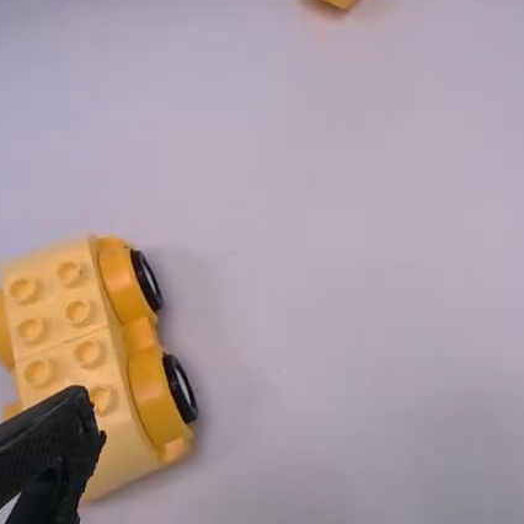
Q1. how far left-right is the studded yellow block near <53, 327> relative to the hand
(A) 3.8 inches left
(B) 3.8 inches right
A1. (A) 3.8 inches left

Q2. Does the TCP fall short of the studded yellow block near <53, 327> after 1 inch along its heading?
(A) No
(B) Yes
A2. (B) Yes

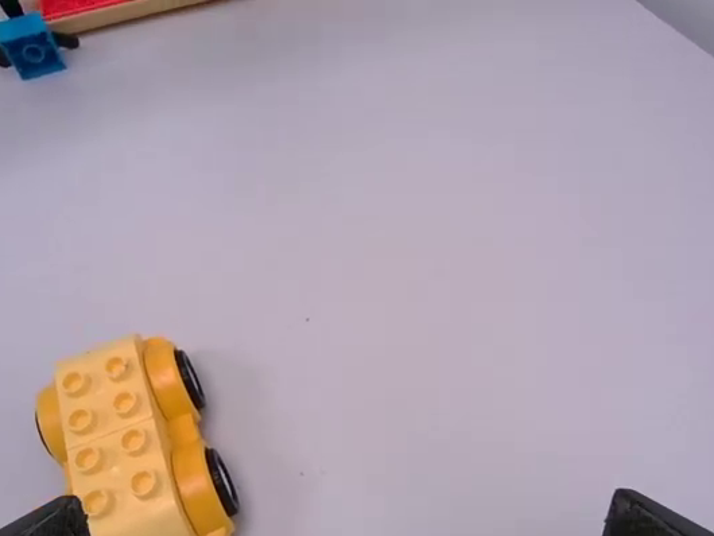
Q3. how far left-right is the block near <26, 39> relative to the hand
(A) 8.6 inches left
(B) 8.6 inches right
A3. (A) 8.6 inches left

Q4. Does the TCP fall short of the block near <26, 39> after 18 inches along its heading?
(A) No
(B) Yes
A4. (A) No

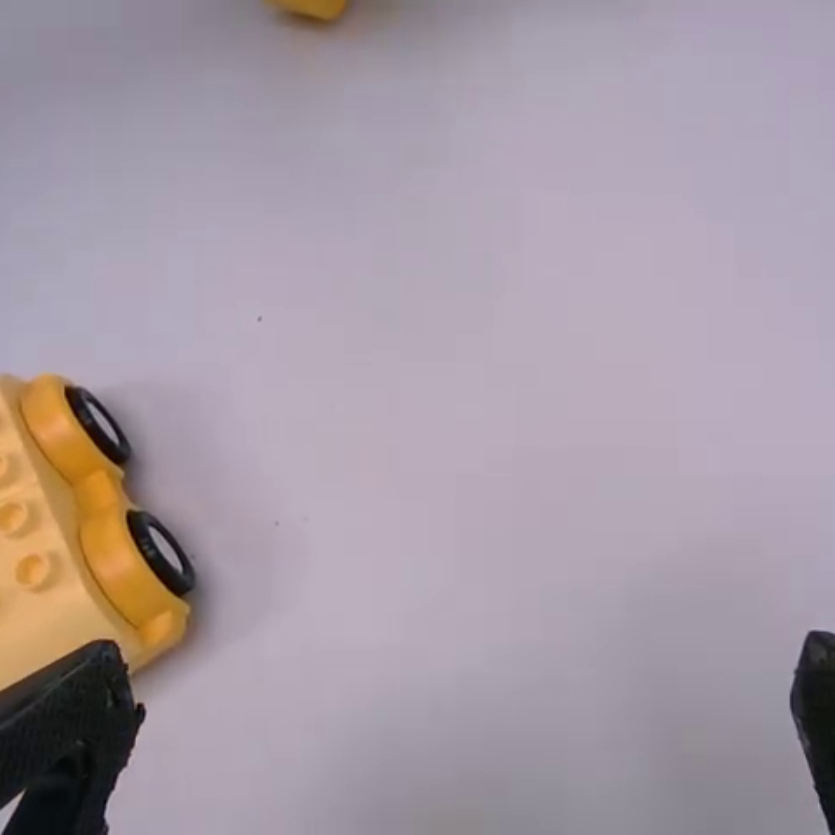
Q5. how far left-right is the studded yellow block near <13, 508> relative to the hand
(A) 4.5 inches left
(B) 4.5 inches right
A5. (A) 4.5 inches left

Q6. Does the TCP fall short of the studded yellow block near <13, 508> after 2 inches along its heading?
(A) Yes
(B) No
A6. (A) Yes

